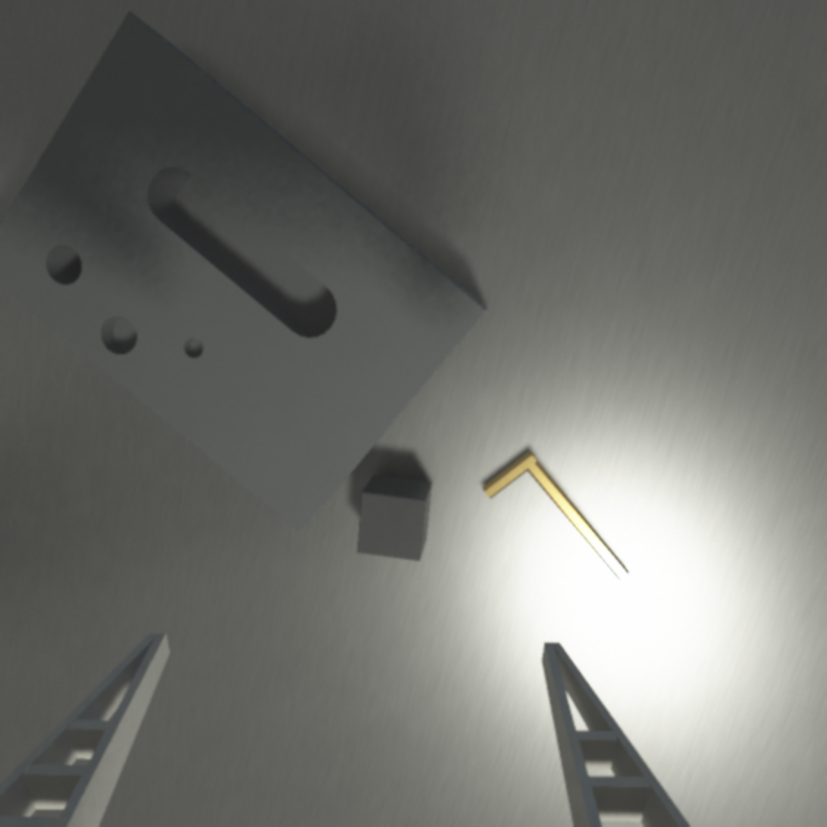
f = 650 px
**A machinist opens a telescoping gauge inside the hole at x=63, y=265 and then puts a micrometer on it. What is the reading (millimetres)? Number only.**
14

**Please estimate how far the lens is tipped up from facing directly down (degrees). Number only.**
12

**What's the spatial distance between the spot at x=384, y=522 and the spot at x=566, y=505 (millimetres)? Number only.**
68

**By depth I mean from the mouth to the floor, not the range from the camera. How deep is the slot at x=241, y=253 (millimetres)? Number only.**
19

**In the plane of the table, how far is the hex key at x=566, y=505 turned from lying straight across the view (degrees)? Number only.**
50

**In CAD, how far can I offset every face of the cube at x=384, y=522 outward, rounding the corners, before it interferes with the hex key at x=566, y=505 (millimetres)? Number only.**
19

